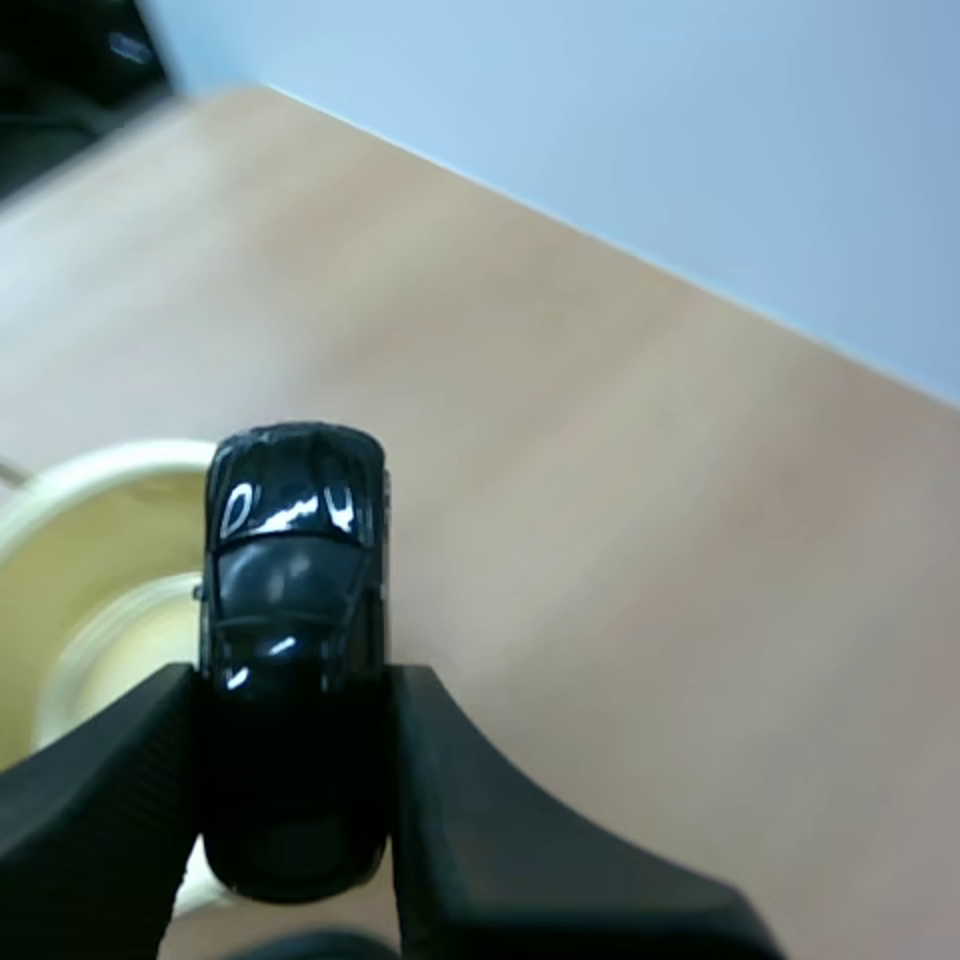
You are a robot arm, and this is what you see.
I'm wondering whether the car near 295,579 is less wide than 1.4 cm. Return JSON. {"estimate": false}
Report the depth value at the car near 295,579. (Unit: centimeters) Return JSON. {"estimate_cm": 11.5}
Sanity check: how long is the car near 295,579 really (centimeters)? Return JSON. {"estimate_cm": 7.1}
